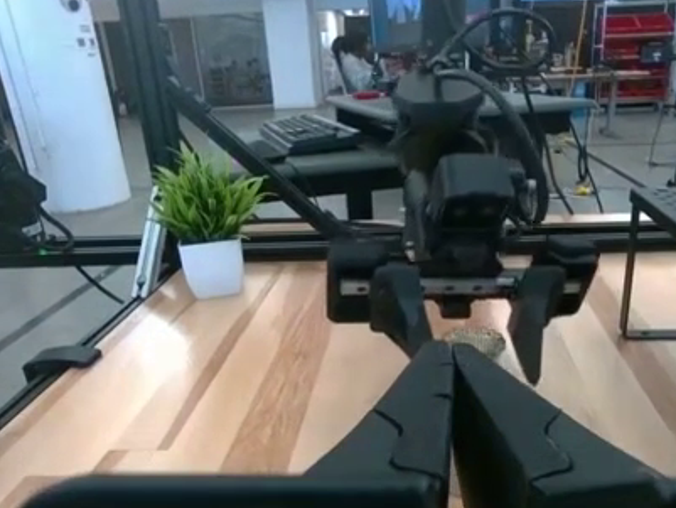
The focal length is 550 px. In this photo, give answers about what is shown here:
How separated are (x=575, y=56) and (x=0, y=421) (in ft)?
14.882

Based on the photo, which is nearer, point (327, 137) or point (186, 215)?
point (186, 215)

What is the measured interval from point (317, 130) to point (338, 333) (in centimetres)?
72.4

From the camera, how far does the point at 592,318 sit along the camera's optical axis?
0.509m

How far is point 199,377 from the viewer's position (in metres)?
0.480

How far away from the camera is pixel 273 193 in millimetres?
711

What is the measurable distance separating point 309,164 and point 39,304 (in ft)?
6.936

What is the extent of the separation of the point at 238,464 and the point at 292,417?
5.6cm

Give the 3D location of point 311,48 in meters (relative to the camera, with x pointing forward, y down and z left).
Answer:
(4.045, -1.482, 0.182)

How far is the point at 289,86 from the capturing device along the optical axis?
411.4cm

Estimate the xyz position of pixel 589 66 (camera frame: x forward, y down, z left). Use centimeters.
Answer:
(410.6, -145.8, -195.4)

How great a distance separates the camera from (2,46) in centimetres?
348.2

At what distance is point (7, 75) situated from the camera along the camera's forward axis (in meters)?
3.535

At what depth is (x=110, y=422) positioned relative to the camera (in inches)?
16.86

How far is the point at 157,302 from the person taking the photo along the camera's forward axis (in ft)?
2.095

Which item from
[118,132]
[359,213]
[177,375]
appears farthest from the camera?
[118,132]

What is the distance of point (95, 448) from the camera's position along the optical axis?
1.316ft

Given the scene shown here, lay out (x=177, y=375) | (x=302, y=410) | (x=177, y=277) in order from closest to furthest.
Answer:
1. (x=302, y=410)
2. (x=177, y=375)
3. (x=177, y=277)

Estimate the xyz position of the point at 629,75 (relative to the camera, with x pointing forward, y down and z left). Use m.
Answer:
(4.080, -1.399, -2.275)

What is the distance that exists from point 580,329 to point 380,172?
22.85 inches

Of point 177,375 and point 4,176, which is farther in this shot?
point 4,176

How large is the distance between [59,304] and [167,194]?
2292 millimetres

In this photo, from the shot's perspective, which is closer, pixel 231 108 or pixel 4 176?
pixel 4 176
